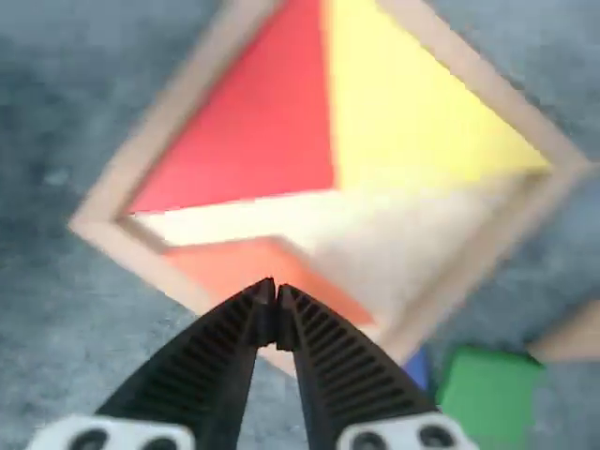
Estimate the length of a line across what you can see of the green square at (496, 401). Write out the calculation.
Actual span ≈ 3.5 cm
Edge pixels: (439, 390), (532, 408)
Span in pixels = sqrt((532 - 439)^2 + (408 - 390)^2) = 95 px
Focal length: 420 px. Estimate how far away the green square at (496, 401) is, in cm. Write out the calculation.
Distance = focal length * actual span / span in pixels = 420 * 3.5 / 95 = 15.5 cm
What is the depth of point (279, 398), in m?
0.17
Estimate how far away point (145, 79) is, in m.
0.14
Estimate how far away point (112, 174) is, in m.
0.14
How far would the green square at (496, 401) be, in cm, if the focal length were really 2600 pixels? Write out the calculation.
Distance = focal length * actual span / span in pixels = 2600 * 3.5 / 95 = 95.8 cm
